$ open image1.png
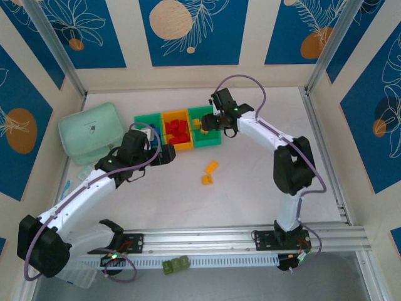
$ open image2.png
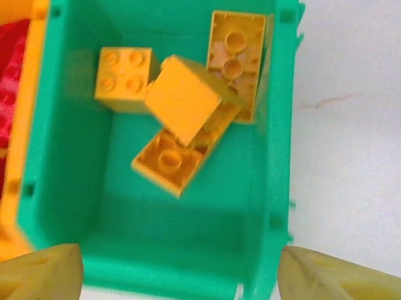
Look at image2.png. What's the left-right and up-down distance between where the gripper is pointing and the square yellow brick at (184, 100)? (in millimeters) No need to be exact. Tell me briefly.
2mm right and 18mm up, roughly.
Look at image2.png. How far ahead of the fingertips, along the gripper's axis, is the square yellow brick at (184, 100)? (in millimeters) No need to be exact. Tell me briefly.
Approximately 89mm.
